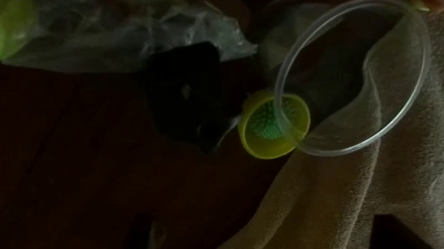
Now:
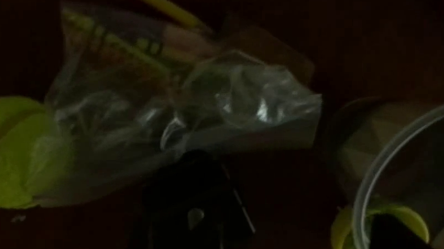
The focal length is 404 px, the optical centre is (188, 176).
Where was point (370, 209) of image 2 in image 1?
[273, 95]
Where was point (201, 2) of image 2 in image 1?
out of view
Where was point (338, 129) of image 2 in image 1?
[262, 22]
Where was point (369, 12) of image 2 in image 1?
out of view
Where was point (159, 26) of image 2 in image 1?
out of view
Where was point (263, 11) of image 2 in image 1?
out of view
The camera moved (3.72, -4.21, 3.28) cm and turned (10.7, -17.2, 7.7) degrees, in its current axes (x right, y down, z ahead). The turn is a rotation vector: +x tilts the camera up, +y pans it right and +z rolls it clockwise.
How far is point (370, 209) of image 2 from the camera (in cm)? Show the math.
In image 1: (273, 95)
Lens distortion: small
Without the rotation = (273, 95) rotated by (-10.7, 17.2, -7.7) degrees = (401, 147)
Parallax in y = 147 - 209 = -62 px
Pixels from centre = 147 - 176 = -29 px
Depth = (focal length × move down - pixels from centre × move ahead) / parallax = (404 × (-4.21) - (-29) × 3.28) / (-62) = (-1700.84 - (-95.12)) / (-62) = -1605.72 / (-62) = 25.9 cm
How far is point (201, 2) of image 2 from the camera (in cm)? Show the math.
In image 1: out of view, so can't triangulate
Depth ≈ 23.7 cm
